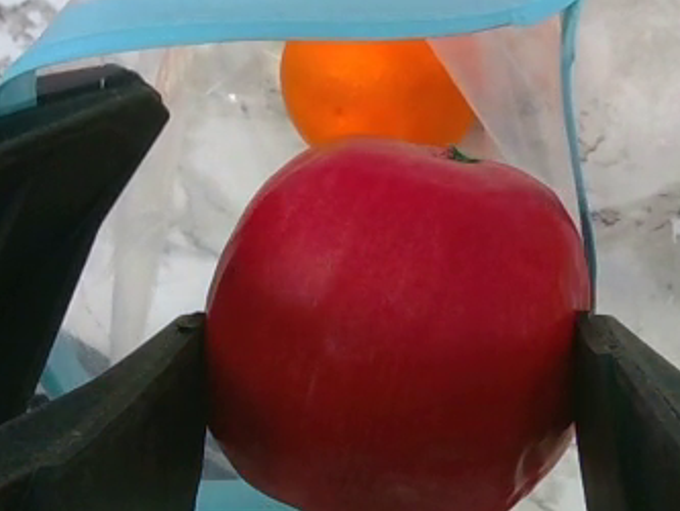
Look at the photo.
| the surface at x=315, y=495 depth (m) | 0.13 |
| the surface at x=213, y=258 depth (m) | 0.43 |
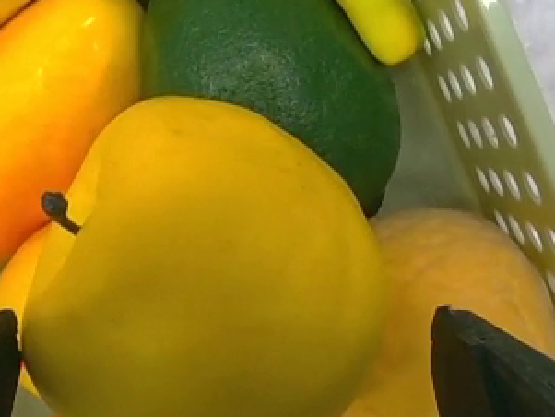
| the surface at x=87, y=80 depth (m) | 0.20 |
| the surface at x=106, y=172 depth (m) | 0.13 |
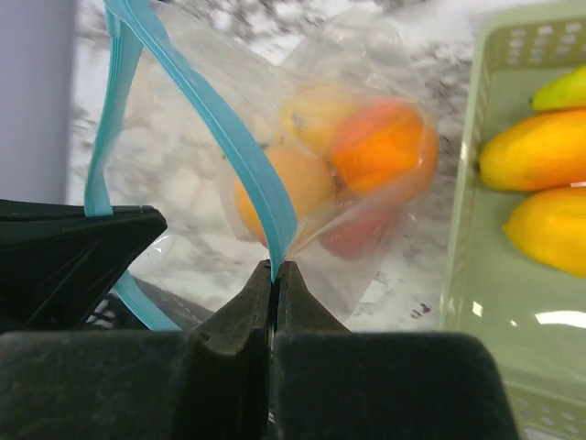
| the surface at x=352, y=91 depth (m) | 0.35 |
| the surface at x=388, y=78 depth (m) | 0.34 |
